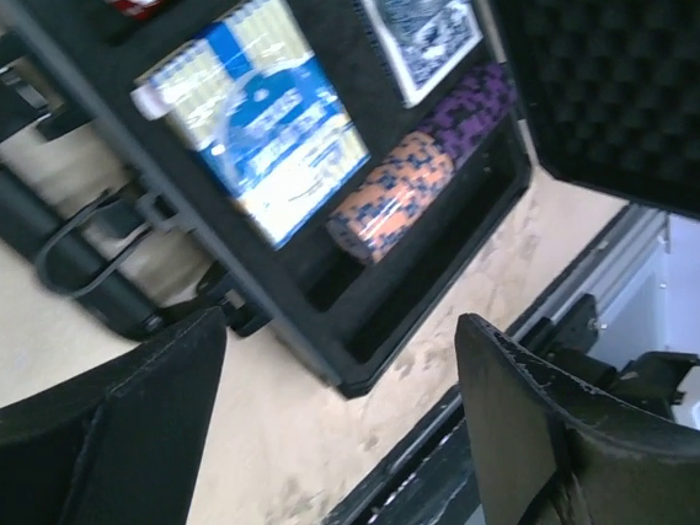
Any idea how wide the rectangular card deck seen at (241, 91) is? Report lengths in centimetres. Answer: Approximately 9.1 centimetres.
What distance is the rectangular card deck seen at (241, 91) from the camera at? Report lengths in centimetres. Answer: Approximately 21.0 centimetres.
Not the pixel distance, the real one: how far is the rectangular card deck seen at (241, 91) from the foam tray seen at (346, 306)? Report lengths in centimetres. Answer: Approximately 13.6 centimetres.
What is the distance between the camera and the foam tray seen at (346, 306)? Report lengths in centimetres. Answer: Approximately 29.8 centimetres.
